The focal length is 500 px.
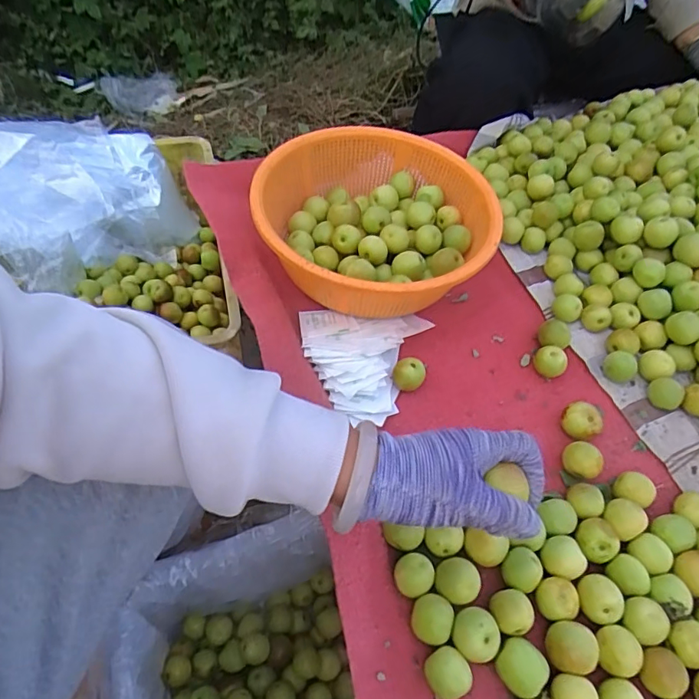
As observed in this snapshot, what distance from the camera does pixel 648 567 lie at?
1.354ft

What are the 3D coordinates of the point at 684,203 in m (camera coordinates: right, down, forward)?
(0.406, -0.177, 0.607)

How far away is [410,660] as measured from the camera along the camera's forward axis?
1.233 ft

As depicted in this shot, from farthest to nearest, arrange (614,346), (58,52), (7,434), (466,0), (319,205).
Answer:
(58,52) → (466,0) → (319,205) → (614,346) → (7,434)

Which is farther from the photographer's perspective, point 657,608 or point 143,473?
point 657,608

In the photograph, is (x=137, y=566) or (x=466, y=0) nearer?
(x=137, y=566)

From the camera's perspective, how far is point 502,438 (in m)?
0.34

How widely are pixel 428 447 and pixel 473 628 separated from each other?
0.16m

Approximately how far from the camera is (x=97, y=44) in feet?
5.30

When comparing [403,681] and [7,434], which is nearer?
[7,434]

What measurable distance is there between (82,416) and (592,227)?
0.58m

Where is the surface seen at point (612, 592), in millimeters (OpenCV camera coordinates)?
(203, 187, 386)

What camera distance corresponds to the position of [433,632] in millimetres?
372

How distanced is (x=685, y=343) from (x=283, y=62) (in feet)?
6.05

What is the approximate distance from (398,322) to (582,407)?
0.20 meters

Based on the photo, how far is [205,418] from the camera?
285 mm

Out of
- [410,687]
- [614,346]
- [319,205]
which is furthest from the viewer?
[319,205]

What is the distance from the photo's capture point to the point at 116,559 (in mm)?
366

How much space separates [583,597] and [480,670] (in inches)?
3.90

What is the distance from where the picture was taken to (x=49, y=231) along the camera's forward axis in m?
0.70

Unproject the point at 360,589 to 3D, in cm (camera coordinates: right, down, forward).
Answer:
(0.9, 18.5, 38.6)

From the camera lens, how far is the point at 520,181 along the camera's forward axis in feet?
2.27

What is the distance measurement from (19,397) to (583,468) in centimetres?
43.9
